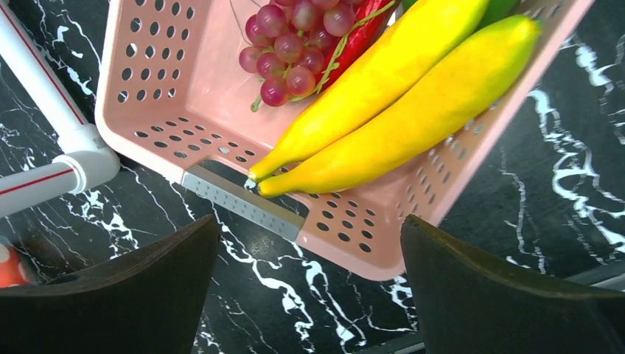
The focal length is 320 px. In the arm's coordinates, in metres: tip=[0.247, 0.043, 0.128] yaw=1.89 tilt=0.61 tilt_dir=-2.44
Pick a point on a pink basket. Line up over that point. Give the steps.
Pink basket: at (147, 81)
Spot straight below the gripper: (333, 180)
Offset right in the picture ≈ -0.127 m
Offset up in the picture ≈ 0.061 m
Picture right, in the arm's axes = (cos(yaw), sin(yaw)) = (cos(1.89), sin(1.89)) = (-0.314, 0.949)
Picture up, in the arm's axes = (-sin(yaw), cos(yaw)) = (-0.949, -0.314)
Move = offset right · picture right + offset up · picture up = -0.127 · (-0.314, 0.949) + 0.061 · (-0.949, -0.314) = (-0.018, -0.140) m
Goal = tip + move = (0.247, 0.043) + (-0.018, -0.140) = (0.229, -0.097) m
Distance to move = √((-0.018)² + (-0.140)²) = 0.141 m
Already lined up (within 0.02 m)? 0.141 ≥ 0.02, so no
